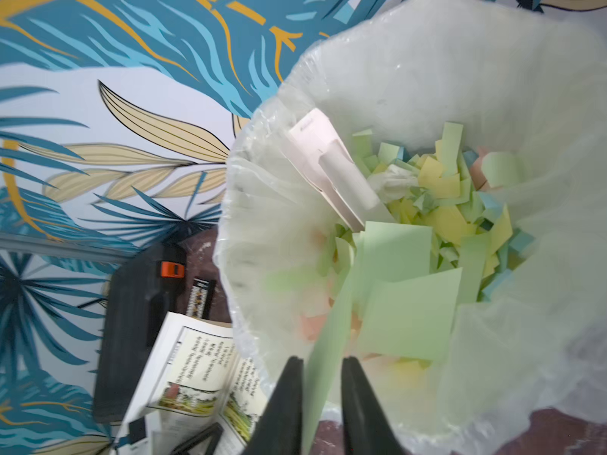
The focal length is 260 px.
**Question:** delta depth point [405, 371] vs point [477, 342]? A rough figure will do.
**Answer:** 4 cm

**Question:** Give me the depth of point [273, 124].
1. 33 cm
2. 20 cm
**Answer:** 2

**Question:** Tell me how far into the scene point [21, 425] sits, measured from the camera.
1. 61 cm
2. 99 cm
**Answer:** 1

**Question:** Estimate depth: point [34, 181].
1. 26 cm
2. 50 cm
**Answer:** 2

